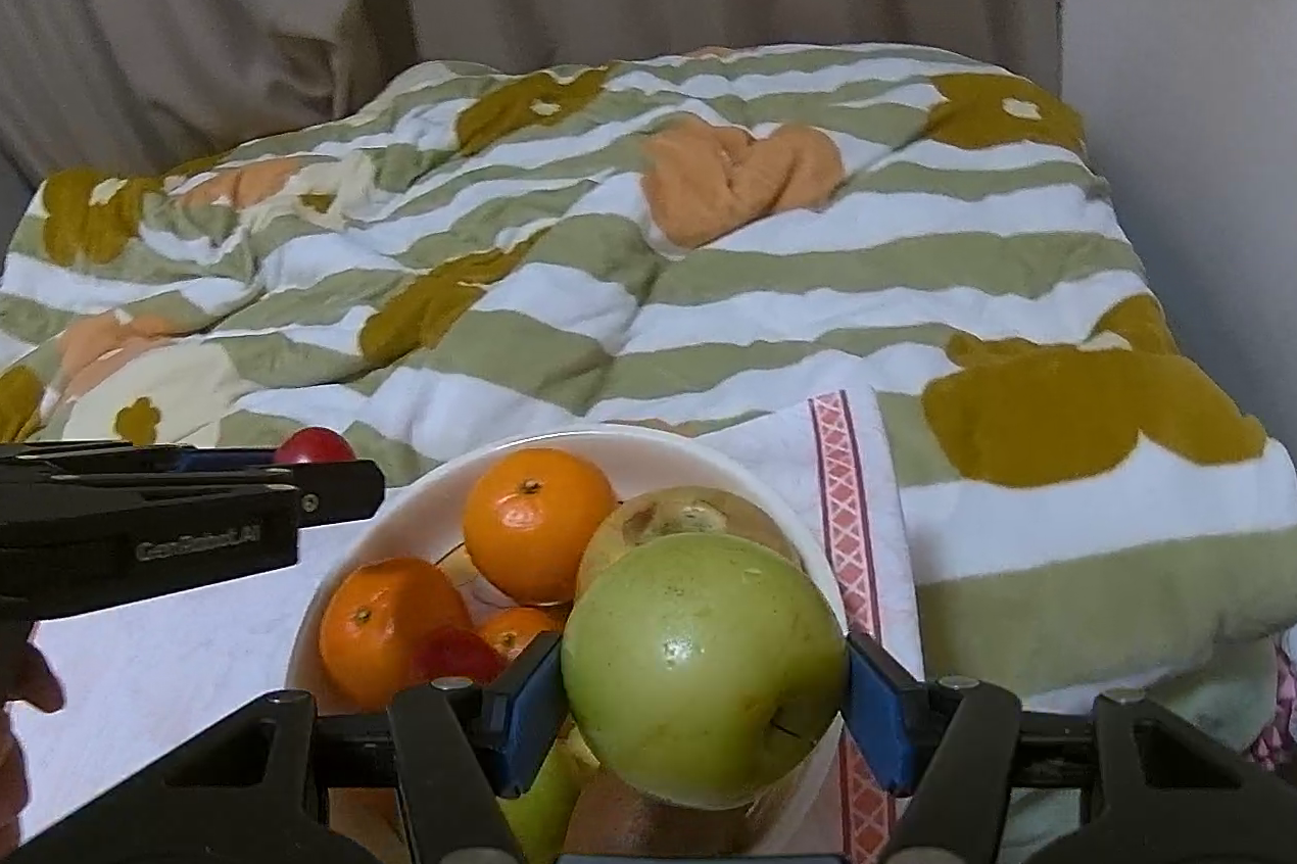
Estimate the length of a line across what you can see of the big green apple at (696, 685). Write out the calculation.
Actual size ≈ 4.7 cm
Endpoints: (661, 801), (743, 537)
Size in pixels = √((743 - 661)² + (801 - 537)²) = 276 px
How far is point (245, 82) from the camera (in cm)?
107.2
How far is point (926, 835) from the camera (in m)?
0.063
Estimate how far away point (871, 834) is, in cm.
21.6
